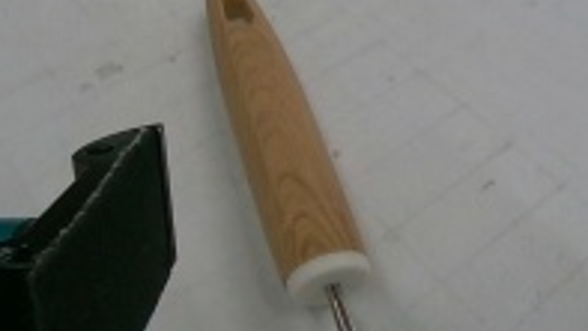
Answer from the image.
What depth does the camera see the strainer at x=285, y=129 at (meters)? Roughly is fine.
0.17 meters
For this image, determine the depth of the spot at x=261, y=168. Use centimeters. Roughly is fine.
17 centimeters
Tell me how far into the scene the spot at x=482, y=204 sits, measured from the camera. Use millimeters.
176 millimeters
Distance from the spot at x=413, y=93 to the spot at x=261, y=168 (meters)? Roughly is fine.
0.06 meters
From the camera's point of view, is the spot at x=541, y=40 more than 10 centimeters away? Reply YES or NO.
YES
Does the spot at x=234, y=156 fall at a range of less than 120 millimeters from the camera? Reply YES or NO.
NO
